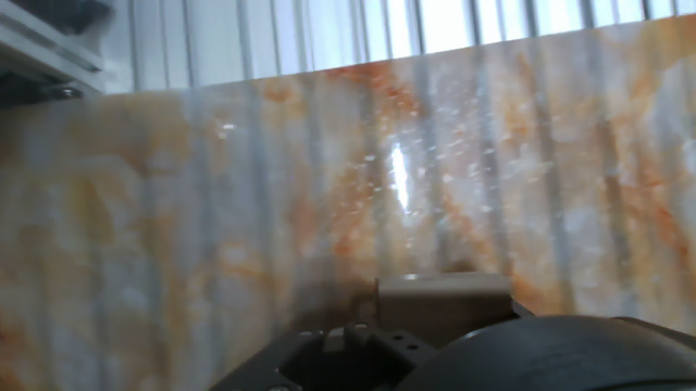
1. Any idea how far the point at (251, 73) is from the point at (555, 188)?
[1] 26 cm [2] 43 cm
[1]
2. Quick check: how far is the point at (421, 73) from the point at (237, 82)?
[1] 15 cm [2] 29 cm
[1]
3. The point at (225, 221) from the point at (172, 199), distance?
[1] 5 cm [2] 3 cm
[1]
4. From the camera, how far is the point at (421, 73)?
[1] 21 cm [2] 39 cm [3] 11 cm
[2]
